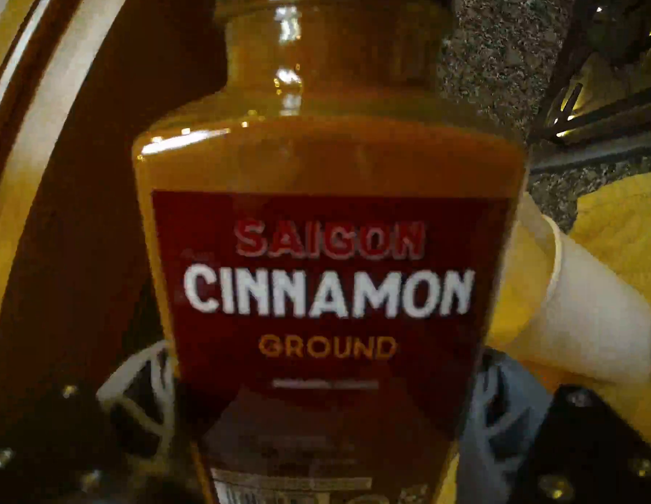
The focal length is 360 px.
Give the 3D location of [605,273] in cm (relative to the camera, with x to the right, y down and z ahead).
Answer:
(15.6, 1.3, 18.1)

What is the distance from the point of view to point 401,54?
0.219 ft

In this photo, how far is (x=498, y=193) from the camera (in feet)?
0.205

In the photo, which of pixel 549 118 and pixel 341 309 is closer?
pixel 341 309

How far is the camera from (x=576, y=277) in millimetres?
172

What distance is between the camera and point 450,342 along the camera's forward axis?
74 millimetres

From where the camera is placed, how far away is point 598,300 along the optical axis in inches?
6.84

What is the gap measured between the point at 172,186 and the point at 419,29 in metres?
0.057

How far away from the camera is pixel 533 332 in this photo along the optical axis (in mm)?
175

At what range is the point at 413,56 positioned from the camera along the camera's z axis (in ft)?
0.224

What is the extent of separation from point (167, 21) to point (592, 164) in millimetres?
464

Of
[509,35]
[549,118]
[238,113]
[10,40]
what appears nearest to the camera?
[238,113]

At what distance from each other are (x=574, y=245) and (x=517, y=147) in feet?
0.515

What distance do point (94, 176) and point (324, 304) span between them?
1.181 ft

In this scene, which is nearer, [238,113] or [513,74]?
[238,113]

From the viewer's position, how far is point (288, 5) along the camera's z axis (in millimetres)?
61

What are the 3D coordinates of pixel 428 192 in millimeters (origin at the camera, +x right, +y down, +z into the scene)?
(18, -10, 61)

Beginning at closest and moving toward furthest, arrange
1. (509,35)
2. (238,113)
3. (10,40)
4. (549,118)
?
(238,113) → (10,40) → (549,118) → (509,35)

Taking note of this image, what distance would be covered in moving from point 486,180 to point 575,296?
15.3 centimetres

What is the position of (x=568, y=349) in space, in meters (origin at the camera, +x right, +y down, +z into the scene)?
(0.134, 0.054, 0.182)

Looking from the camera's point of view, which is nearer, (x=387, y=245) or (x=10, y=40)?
(x=387, y=245)

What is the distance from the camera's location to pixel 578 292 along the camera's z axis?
171mm
